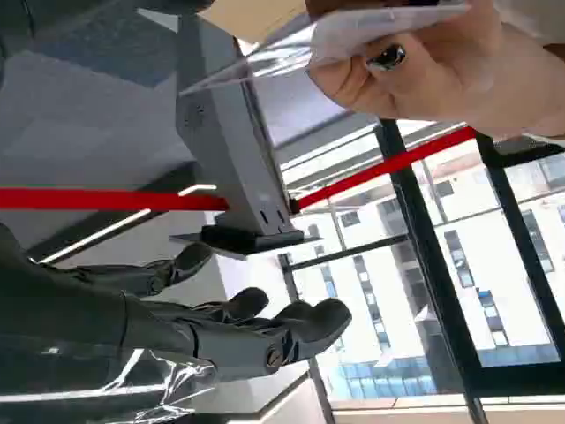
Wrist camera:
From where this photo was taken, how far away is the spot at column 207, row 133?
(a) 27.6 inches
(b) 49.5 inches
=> (b)
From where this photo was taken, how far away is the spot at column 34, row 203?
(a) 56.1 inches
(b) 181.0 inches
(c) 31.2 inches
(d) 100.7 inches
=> (c)
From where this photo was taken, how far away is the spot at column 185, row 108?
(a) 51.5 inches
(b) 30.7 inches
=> (a)
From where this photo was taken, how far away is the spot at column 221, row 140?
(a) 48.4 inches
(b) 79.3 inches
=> (a)
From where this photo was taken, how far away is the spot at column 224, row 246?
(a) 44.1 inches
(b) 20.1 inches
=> (a)
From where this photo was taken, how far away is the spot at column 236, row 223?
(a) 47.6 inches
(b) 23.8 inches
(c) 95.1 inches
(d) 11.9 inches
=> (a)
